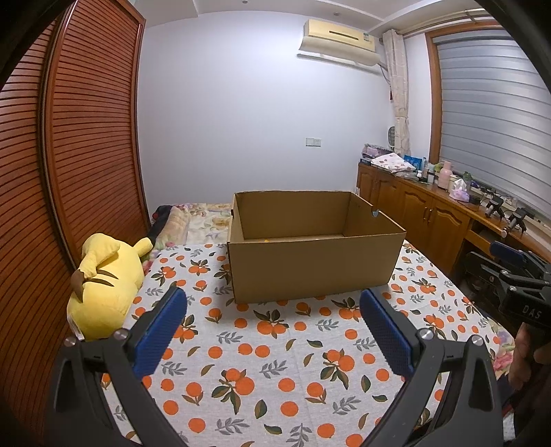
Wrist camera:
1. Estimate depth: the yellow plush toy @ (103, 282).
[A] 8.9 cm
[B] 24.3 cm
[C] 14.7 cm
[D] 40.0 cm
[D] 40.0 cm
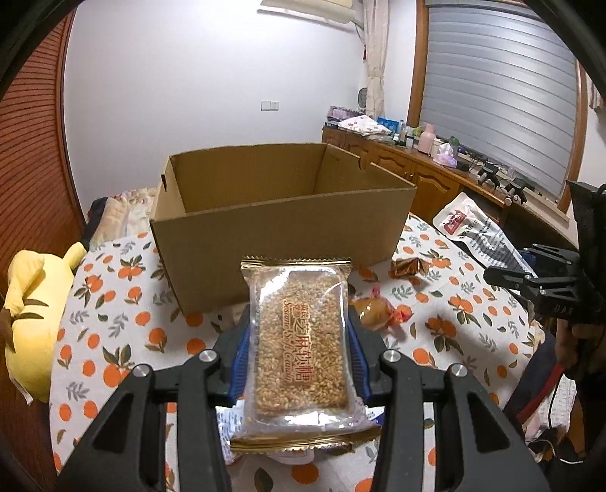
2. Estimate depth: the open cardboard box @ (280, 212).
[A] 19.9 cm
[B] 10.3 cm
[A] 19.9 cm
